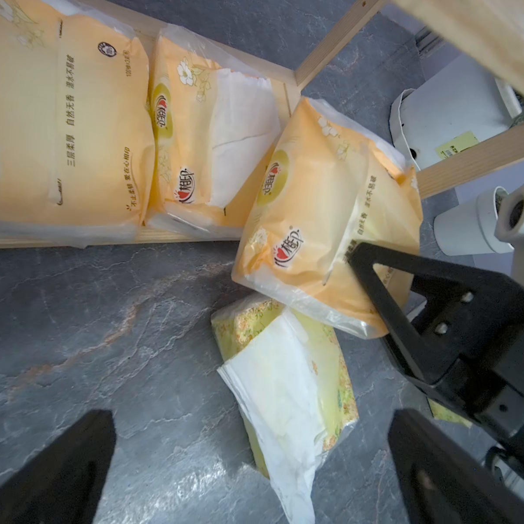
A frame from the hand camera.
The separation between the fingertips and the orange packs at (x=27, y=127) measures 16.4 centimeters.
